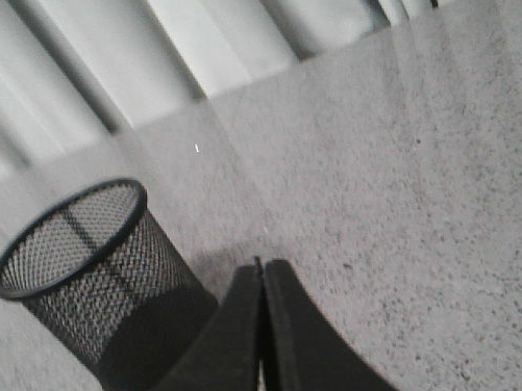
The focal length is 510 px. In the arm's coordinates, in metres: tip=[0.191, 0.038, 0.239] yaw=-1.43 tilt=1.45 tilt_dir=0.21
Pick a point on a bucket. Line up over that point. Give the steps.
Bucket: pixel (95, 272)
Where the gripper would land: below the image
Offset right in the image ≈ -0.104 m
Offset up in the image ≈ 0.099 m
Image right, in the arm's axes = (cos(yaw), sin(yaw)) = (cos(-1.43), sin(-1.43)) = (0.140, -0.990)
Image up, in the arm's axes = (-sin(yaw), cos(yaw)) = (0.990, 0.140)
Move = offset right × image right + offset up × image up = -0.104 × (0.140, -0.990) + 0.099 × (0.990, 0.140) = (0.083, 0.117) m
Goal = tip + move = (0.191, 0.038) + (0.083, 0.117) = (0.274, 0.155) m
Distance to move = √(0.083² + 0.117²) = 0.143 m
Lined up before the move (within 0.02 m)? 0.143 ≥ 0.02, so no
